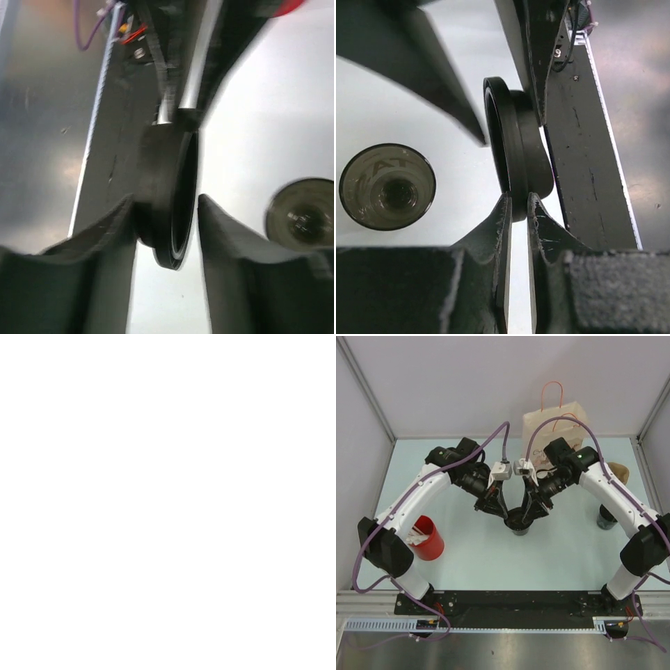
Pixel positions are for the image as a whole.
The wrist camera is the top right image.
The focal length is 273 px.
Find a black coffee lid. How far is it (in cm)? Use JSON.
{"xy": [517, 149], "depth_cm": 13.7}
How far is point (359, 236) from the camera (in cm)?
33.4
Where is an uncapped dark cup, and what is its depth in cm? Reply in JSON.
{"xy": [387, 186], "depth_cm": 35.5}
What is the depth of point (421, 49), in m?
0.10
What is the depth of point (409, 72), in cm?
10.4
